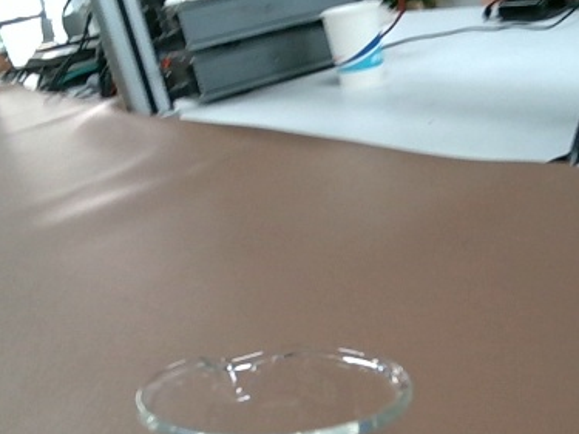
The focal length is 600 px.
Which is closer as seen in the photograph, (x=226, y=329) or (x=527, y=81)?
(x=226, y=329)

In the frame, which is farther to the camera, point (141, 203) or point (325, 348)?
point (141, 203)

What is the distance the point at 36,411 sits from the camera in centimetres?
23.3

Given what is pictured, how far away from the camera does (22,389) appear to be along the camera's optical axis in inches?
9.78

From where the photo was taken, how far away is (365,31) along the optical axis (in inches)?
25.93

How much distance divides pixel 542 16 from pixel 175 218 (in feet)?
2.28

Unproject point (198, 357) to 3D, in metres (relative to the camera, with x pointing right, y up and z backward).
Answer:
(-0.036, -0.057, -0.241)

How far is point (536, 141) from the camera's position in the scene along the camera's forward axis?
40.9 centimetres

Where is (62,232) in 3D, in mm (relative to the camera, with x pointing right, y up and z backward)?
(-152, -11, -415)

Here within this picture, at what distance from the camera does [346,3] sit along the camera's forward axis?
0.81 meters

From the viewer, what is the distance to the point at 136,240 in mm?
371

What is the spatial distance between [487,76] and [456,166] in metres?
0.28

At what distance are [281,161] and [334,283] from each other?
0.20 metres

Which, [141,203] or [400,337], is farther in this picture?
[141,203]

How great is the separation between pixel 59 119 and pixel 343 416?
78.3 cm

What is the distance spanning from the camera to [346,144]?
458mm

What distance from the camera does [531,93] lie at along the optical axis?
51.6 centimetres
